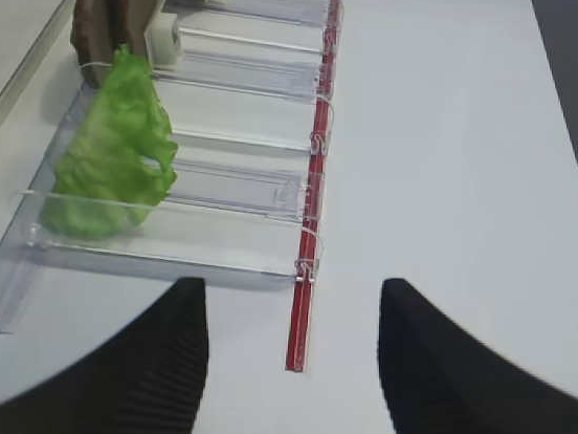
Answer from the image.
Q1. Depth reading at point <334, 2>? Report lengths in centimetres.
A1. 49.5 cm.

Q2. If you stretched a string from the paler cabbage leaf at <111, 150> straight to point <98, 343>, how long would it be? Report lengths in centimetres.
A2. 10.8 cm.

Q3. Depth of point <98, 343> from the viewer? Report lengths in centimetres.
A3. 29.1 cm.

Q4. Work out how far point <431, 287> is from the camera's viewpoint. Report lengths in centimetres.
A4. 32.8 cm.

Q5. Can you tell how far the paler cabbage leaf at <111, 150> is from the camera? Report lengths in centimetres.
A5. 29.4 cm.

